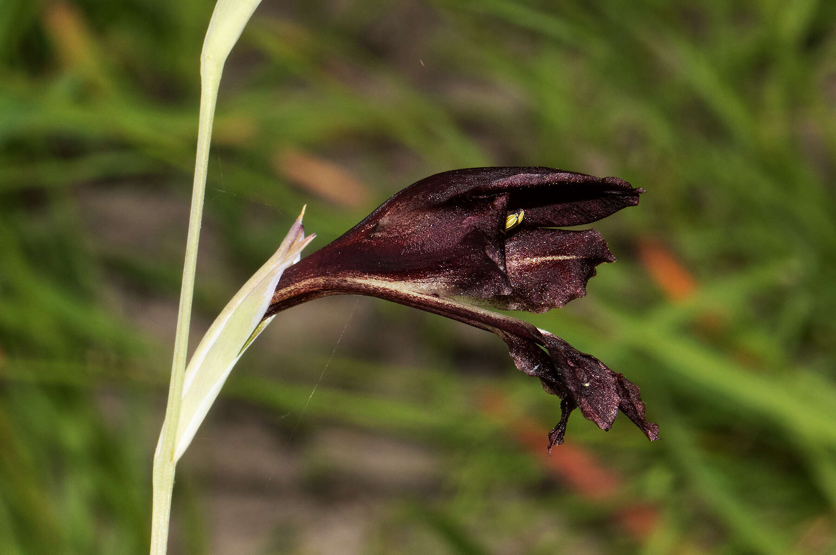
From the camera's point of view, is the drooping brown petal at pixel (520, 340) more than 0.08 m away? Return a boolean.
True

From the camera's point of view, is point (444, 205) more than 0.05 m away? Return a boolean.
True

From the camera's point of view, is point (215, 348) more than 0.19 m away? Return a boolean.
False

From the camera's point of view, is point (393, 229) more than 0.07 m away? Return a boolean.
True

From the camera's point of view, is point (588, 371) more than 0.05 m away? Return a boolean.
True

